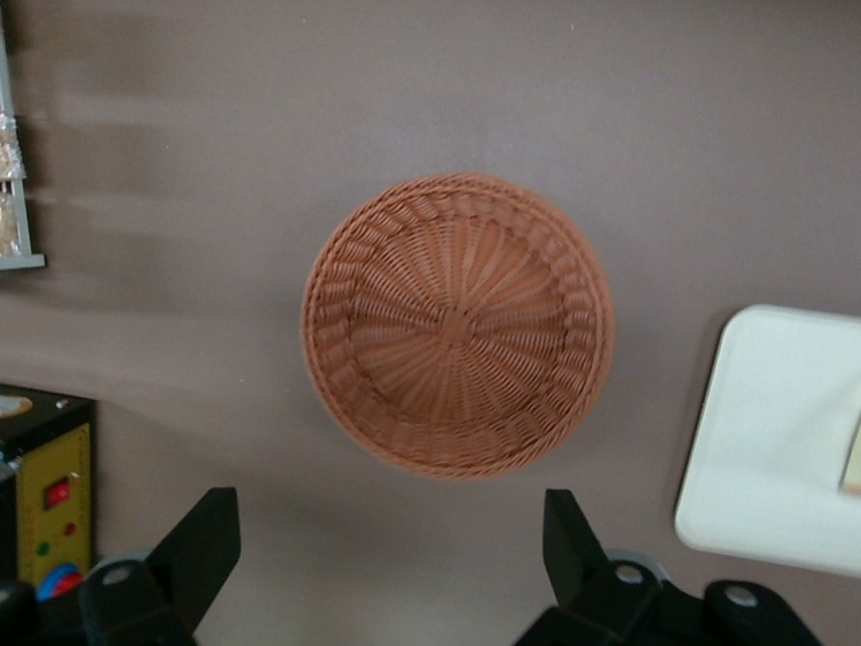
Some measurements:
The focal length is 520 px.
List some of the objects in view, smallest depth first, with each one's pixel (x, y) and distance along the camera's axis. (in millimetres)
1. black yellow control box: [46, 439]; 530 mm
2. white cutting board: [778, 427]; 536 mm
3. clear plastic package: [10, 246]; 537 mm
4. brown wicker basket: [460, 325]; 537 mm

